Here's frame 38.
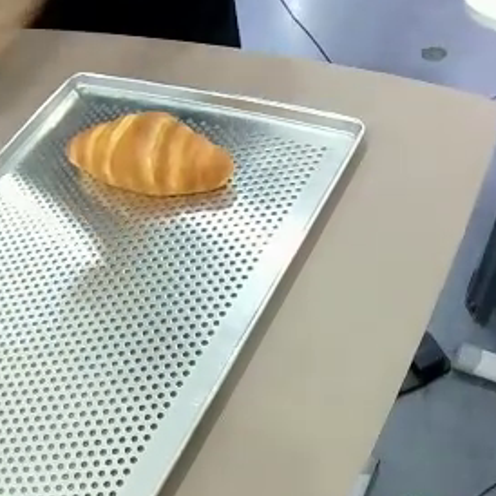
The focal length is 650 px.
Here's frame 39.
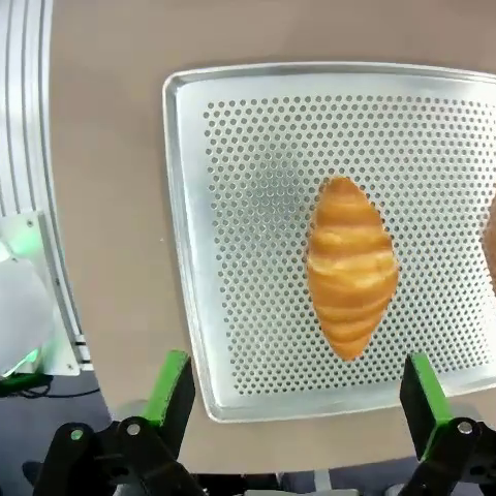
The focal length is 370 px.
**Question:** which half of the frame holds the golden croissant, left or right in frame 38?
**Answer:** left

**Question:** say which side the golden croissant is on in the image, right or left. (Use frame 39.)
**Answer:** right

